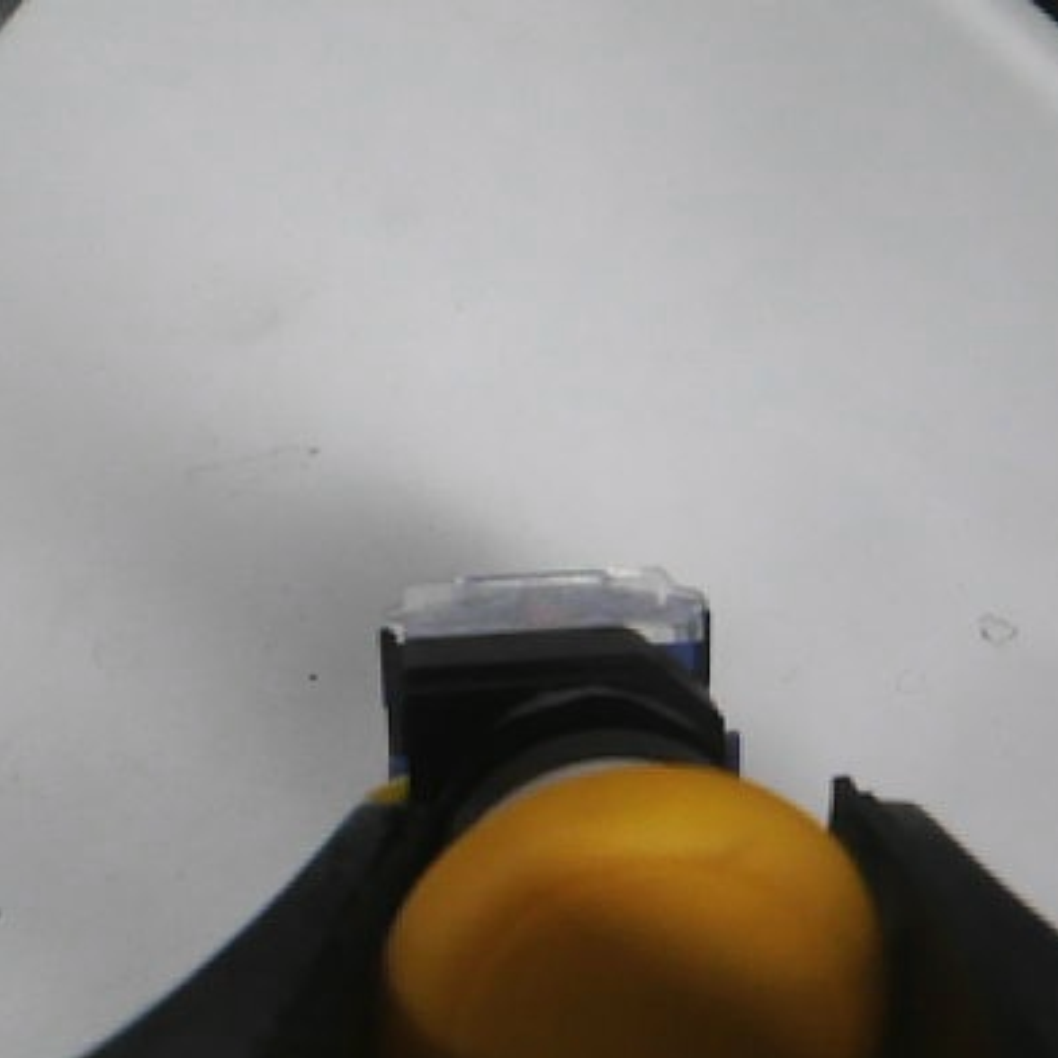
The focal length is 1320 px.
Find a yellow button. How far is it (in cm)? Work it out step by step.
Position in the image: (632, 970)
Endpoints: (384, 1006), (881, 1006)
Span in the image = 881 − 384 = 497 px
Real span ≈ 3.7 cm
Distance from the camera = focal length × real span ÷ span in the image = 1320 × 3.7 ÷ 497 = 9.8 cm
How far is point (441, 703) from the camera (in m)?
0.141
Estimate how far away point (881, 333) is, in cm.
28.8
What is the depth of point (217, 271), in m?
0.257
